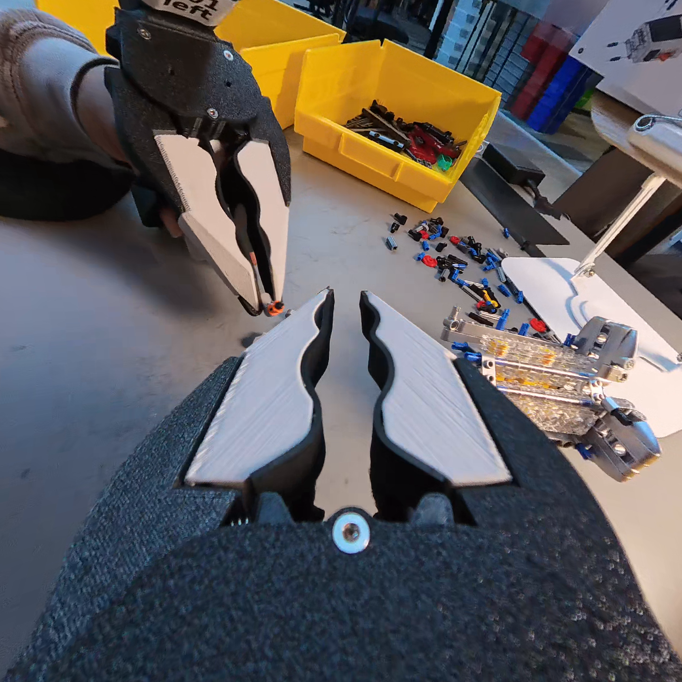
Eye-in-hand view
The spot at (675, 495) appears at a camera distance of 236 millimeters.
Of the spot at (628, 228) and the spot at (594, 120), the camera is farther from the spot at (628, 228).
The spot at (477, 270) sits 351 millimeters from the camera.
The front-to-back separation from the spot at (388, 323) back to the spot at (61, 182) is 130 millimeters.
